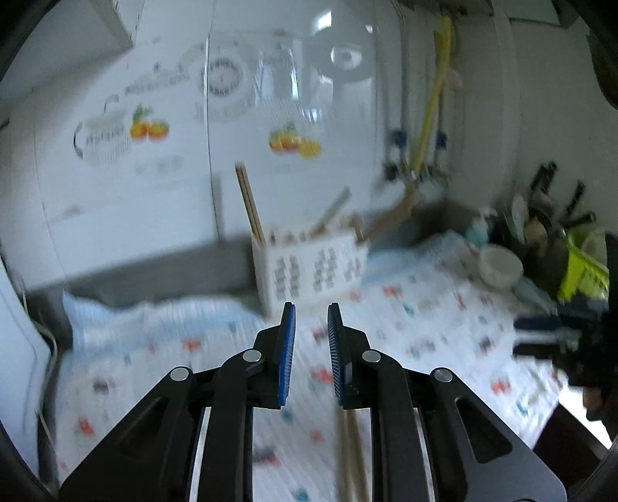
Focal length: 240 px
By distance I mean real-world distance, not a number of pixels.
Tell me how far it is between point (354, 367) and point (278, 88).
About 39.9 centimetres apart.
Of point (354, 367) and point (211, 151), which sits deeper in the scene?
That's point (211, 151).
From the camera's point of view, is point (220, 229) or point (152, 421) farther away?
The more distant is point (220, 229).
